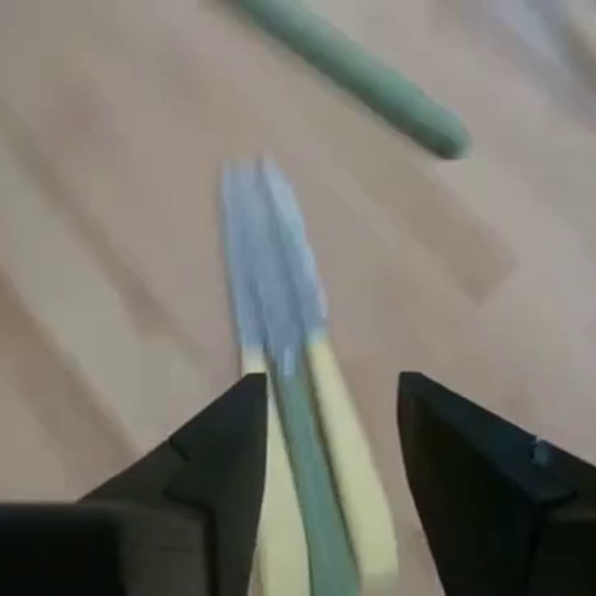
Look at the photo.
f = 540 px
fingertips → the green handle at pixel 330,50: 32.2cm
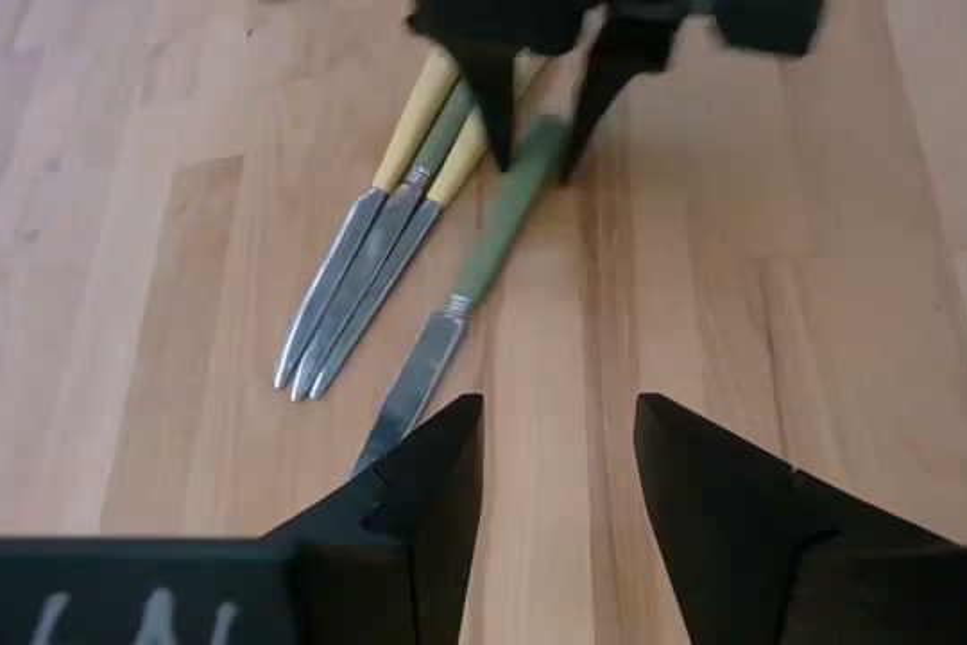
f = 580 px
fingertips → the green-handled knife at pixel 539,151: 19.4cm
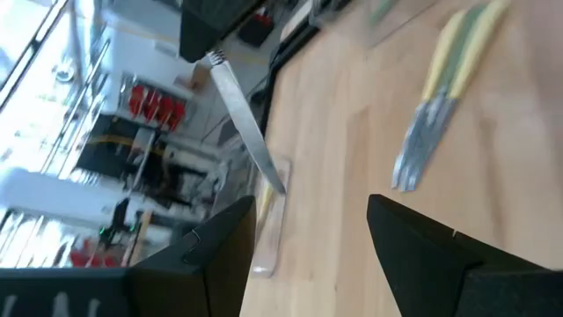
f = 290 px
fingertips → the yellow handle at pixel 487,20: 33.3cm
